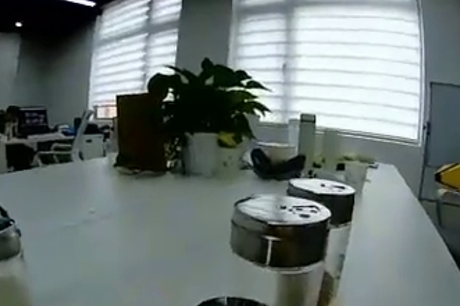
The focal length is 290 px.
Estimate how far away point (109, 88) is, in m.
3.491
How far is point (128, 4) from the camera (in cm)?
314.2
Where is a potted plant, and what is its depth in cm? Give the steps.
Location: (209, 105)
Endpoints: (165, 130), (255, 98)
Apparent size = √((255 − 165)² + (130 − 98)²) = 96 px
True size ≈ 29.5 cm
Depth = focal length × true size ÷ apparent size = 290 × 29.5 ÷ 96 = 89.1 cm
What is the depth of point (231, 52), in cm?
252.8
